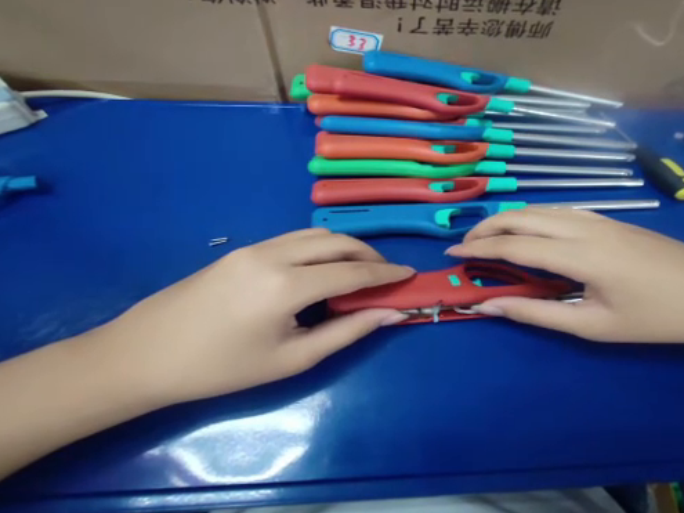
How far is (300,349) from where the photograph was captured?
220 mm

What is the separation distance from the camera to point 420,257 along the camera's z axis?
28.3 centimetres

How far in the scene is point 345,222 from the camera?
302 millimetres

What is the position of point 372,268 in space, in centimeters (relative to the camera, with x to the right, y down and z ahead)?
(1.6, 0.7, 22.5)

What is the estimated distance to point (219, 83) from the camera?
41.0 centimetres

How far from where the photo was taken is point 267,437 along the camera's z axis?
0.271 m

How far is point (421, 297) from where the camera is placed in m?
0.252

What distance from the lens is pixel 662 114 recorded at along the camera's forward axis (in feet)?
1.262

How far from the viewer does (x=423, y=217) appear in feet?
0.991

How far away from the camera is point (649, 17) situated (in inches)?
11.74

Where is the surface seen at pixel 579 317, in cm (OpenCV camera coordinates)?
(12.3, 4.2, 22.0)

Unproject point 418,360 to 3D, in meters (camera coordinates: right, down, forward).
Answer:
(0.045, 0.078, 0.260)
